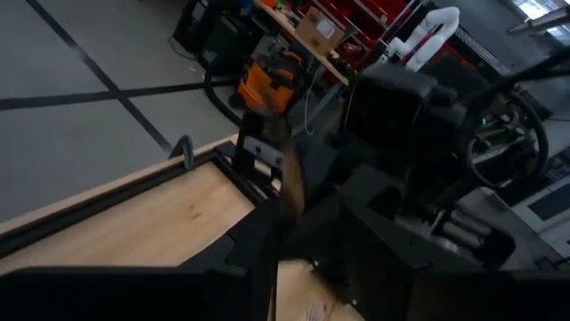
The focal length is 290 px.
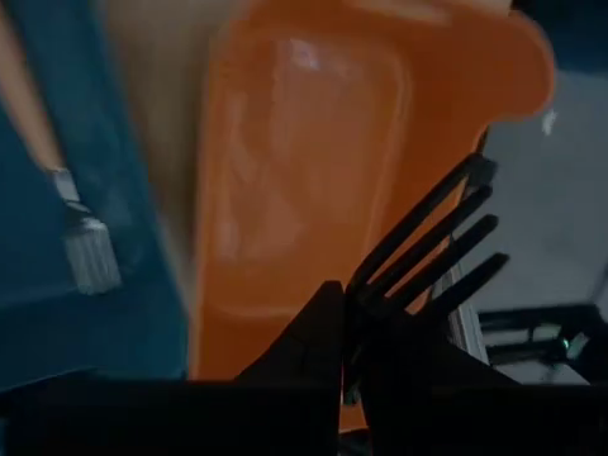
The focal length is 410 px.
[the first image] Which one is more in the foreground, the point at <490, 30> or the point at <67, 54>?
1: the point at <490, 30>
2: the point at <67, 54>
2
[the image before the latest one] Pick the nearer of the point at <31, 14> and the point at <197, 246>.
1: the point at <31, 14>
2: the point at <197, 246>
2
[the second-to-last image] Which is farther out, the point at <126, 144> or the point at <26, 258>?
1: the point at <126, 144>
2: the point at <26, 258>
1
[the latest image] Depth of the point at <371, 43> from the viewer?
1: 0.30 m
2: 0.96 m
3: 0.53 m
1
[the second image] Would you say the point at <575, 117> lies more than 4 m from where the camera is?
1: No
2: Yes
1
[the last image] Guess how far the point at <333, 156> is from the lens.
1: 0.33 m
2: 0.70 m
1
